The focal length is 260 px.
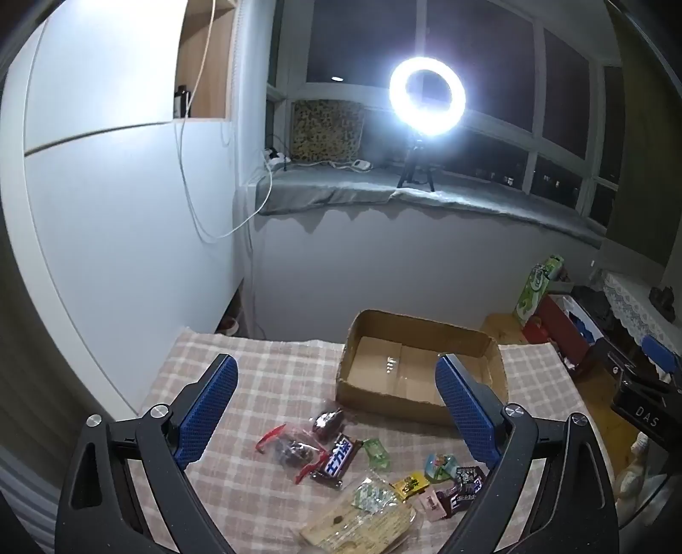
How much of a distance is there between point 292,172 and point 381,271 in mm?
463

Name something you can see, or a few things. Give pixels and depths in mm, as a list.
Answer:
- snacks (376,454): 283 mm

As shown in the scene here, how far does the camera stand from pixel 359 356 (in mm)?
438

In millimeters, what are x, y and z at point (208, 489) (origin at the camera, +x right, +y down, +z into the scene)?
(-157, 253, 219)

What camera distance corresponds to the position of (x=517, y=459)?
0.148ft

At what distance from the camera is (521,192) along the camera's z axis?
1318mm

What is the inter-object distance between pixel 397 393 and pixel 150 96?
0.60 m

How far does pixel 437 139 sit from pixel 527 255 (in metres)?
0.86

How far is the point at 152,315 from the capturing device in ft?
1.18

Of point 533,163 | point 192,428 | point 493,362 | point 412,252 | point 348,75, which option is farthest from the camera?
point 533,163

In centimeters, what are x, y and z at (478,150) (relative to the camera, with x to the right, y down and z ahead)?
(85.9, -80.7, 127.2)

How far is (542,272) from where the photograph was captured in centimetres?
78.3

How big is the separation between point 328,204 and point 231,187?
0.952 ft

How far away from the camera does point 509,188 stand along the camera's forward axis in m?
1.36

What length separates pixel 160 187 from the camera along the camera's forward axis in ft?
1.15

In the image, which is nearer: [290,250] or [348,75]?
[290,250]

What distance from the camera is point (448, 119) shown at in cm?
67.8

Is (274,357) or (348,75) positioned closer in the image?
(274,357)
